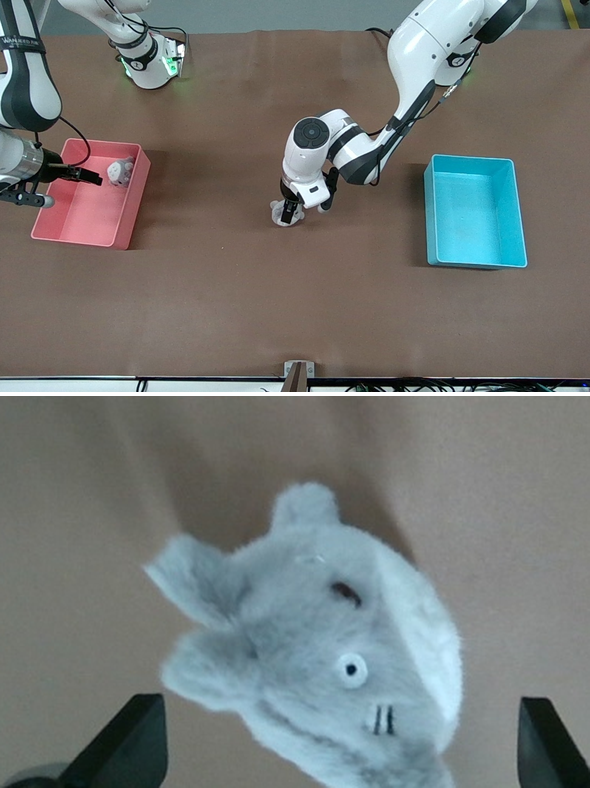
Q: In the wrist-mounted camera's picture, how far above or below the tool's aim does the toy at <321, 651> appear?
A: Up by 1.9 centimetres
Q: What's the sideways correction so the jaws line up with the toy at <321, 651>?
A: Left by 0.6 centimetres
Q: how far till the fingertips are even with the toy at <321, 651>
A: 0.9 centimetres
